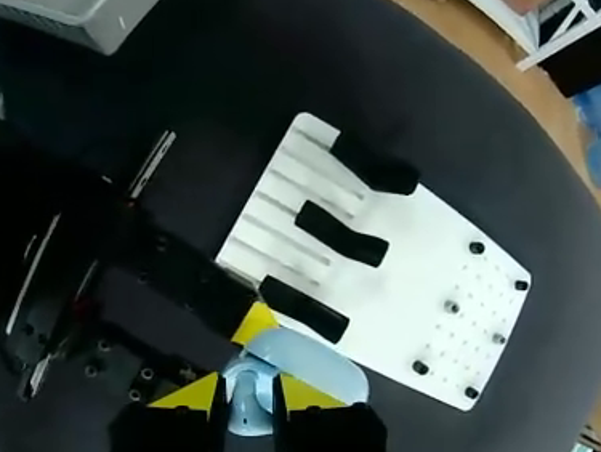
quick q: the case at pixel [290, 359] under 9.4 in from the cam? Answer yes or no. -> Yes.
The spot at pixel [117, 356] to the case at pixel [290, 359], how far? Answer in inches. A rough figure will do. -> Approx. 3 in.
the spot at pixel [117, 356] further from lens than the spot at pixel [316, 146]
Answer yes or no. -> No.
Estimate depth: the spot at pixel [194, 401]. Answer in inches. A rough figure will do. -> Approx. 3 in.
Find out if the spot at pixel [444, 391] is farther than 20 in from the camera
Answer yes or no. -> No.
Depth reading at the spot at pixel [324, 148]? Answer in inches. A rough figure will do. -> Approx. 10 in.
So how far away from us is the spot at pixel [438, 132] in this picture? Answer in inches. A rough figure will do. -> Approx. 12 in.
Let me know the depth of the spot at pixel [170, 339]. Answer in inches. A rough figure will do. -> Approx. 9 in.
